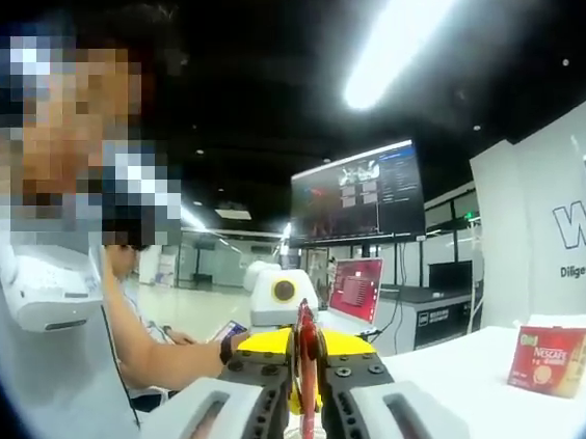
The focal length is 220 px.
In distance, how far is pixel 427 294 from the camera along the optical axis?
2289 millimetres

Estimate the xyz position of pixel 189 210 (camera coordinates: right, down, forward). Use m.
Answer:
(-2.619, -0.251, 5.121)

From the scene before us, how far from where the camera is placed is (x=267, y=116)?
2205mm

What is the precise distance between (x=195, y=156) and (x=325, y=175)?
8.899 ft

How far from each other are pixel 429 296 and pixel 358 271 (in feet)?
6.601

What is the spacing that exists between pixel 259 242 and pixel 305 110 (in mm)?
3998

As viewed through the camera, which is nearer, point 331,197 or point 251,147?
point 331,197

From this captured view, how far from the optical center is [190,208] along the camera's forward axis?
5.078 m

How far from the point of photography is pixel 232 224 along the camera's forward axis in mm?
5525

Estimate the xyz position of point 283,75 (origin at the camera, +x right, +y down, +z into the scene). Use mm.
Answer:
(-108, -1284, 1642)

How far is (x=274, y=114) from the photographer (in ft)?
7.126

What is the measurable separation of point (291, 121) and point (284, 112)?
0.168 m

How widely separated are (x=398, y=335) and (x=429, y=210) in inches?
119.09

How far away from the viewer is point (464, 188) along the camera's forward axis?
2.872m

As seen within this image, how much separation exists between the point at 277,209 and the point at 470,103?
405.2cm

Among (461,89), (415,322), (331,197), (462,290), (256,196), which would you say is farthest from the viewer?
(256,196)

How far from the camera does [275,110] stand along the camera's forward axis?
210.8 cm

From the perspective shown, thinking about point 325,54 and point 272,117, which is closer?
point 325,54

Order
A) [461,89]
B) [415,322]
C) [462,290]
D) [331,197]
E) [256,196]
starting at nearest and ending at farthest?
[331,197] < [461,89] < [415,322] < [462,290] < [256,196]

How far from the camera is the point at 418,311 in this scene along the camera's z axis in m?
1.808

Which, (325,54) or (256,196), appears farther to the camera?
(256,196)

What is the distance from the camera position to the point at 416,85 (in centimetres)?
146.5

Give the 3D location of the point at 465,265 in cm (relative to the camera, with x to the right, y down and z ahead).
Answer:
(244.3, 63.3, 235.1)
